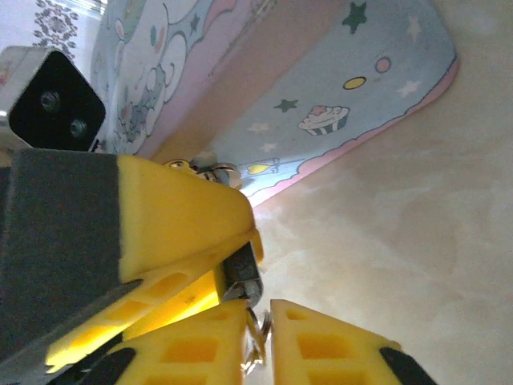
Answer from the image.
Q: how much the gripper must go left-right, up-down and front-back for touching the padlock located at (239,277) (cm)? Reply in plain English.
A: The gripper-frame move from the fingertips to the padlock located at (239,277) is 0.6 cm to the left, 1.1 cm up and 0.3 cm forward.
